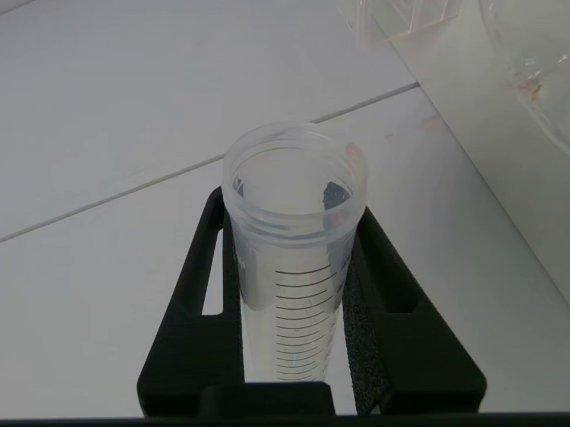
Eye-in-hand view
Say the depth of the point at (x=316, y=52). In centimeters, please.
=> 42.9 cm
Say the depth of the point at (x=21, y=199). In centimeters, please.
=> 40.5 cm
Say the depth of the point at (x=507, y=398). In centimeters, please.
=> 27.7 cm
